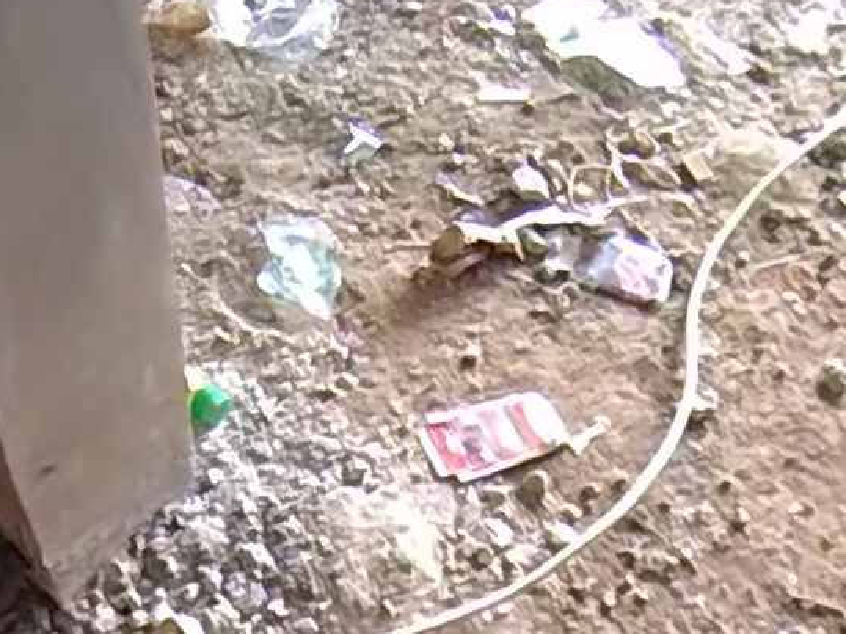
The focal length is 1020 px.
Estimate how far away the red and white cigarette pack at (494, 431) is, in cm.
89.6
